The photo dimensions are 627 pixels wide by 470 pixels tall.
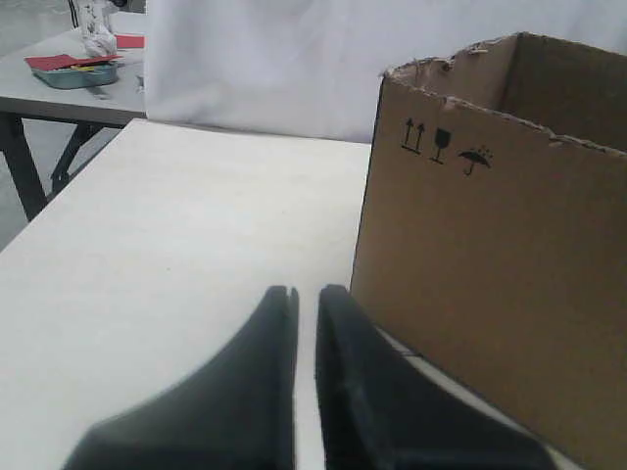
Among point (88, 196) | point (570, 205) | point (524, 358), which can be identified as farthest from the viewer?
point (88, 196)

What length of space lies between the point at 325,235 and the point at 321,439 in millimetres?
407

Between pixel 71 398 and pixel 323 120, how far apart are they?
0.47 m

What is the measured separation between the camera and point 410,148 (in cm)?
28.0

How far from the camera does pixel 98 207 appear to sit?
1.620ft

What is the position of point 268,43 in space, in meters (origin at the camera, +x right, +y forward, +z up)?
(-0.054, 0.615, 0.216)

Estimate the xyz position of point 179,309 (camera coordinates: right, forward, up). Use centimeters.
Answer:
(-10.3, 37.9, -7.6)

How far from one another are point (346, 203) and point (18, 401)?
351mm

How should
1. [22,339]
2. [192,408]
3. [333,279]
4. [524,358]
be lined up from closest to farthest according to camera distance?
[192,408] → [524,358] → [22,339] → [333,279]

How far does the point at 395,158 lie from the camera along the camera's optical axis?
0.29 meters

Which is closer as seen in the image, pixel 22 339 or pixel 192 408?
pixel 192 408

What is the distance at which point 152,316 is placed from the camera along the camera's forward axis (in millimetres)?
371

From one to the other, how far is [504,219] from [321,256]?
22.0 cm

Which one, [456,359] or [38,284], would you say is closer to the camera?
[456,359]

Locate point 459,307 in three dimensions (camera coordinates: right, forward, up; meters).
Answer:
(0.094, 0.306, -0.060)

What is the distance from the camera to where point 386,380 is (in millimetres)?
74

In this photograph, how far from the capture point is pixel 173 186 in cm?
54.0

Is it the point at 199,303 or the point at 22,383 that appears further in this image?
the point at 199,303

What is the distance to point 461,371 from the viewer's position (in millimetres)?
330

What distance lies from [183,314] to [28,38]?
3.32 meters

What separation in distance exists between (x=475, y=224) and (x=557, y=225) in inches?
1.70

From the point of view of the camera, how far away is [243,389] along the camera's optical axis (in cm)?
6.9

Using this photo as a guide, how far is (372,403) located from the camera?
0.07 m
